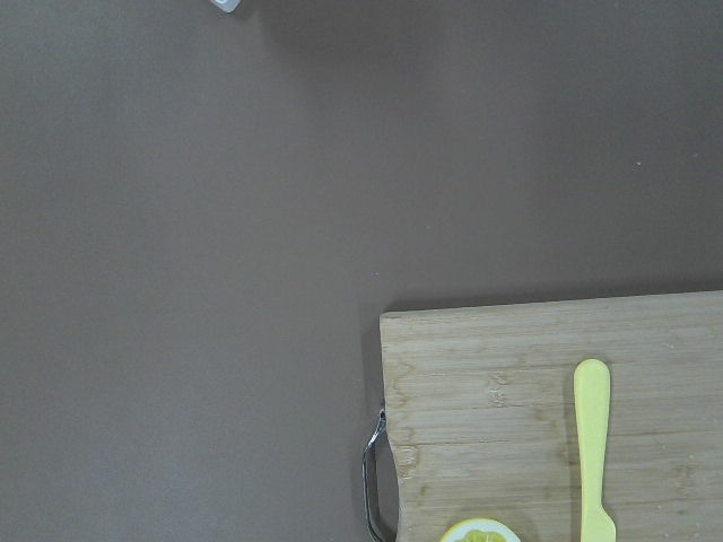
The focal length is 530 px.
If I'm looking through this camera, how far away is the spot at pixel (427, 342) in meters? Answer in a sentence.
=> The camera is 0.334 metres from the spot at pixel (427, 342).
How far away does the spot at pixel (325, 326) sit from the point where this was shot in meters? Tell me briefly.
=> Around 0.350 metres.
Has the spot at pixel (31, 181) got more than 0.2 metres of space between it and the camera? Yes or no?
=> Yes
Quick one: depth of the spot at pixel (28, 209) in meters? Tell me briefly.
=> Roughly 0.353 metres from the viewpoint.
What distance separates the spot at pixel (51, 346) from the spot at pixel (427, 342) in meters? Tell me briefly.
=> Close to 0.255 metres.
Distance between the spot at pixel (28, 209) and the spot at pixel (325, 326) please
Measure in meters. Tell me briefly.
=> roughly 0.215 metres
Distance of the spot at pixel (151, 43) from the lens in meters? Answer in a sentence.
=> The camera is 0.342 metres from the spot at pixel (151, 43).
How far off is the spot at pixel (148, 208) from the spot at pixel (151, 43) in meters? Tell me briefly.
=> Straight line: 0.107 metres.
